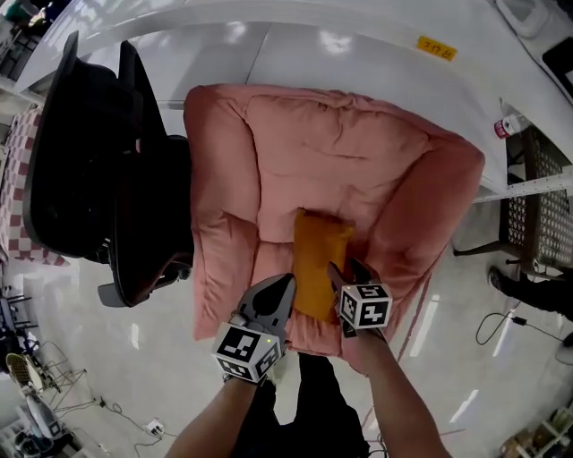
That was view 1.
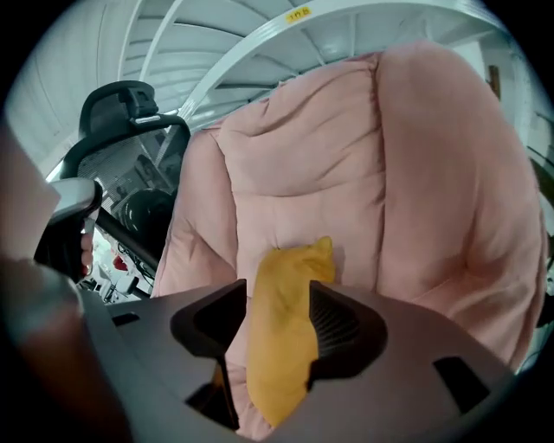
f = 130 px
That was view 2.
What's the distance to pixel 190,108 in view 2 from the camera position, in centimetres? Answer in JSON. {"estimate_cm": 37.6}
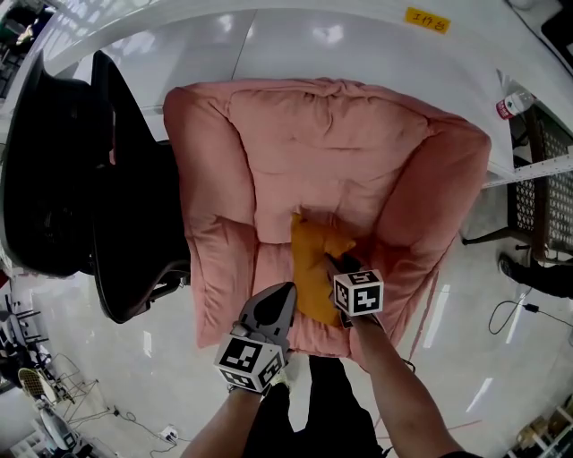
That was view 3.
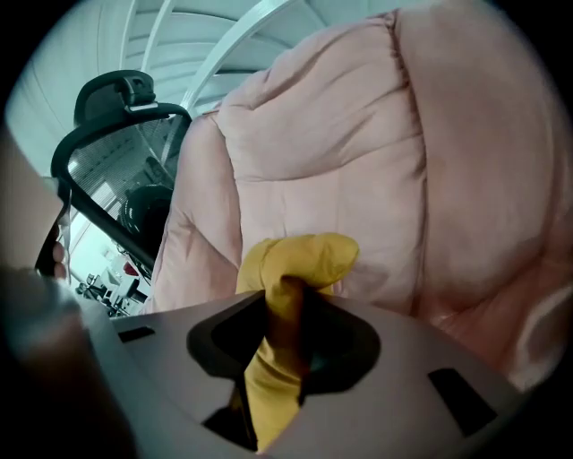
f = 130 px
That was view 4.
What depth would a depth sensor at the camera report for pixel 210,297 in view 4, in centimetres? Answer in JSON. {"estimate_cm": 25.7}
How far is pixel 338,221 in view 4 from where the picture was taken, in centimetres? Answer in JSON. {"estimate_cm": 18.0}
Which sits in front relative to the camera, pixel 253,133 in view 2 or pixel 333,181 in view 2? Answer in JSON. {"estimate": "pixel 333,181 in view 2"}
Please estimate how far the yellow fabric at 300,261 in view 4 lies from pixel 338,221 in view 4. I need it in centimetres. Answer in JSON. {"estimate_cm": 11.6}
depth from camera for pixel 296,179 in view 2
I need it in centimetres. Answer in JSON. {"estimate_cm": 23.4}
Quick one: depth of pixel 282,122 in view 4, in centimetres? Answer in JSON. {"estimate_cm": 17.0}
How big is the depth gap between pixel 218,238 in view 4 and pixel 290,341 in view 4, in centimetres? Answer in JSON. {"estimate_cm": 21.3}
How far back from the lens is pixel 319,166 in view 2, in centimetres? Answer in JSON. {"estimate_cm": 20.1}
